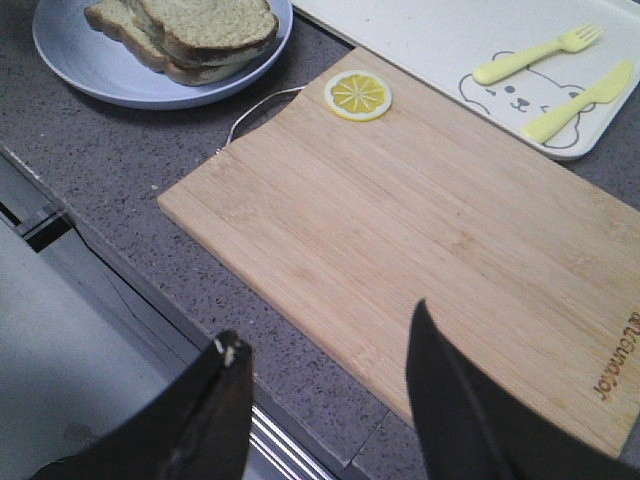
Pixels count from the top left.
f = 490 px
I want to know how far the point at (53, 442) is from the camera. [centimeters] Close to 102.7 centimeters.
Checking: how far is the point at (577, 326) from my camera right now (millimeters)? Around 322 millimeters.
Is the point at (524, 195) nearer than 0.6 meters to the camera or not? Yes
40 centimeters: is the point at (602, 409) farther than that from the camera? No
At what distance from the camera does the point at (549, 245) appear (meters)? About 0.356 meters.
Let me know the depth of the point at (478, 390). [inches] Looks like 3.3 inches.
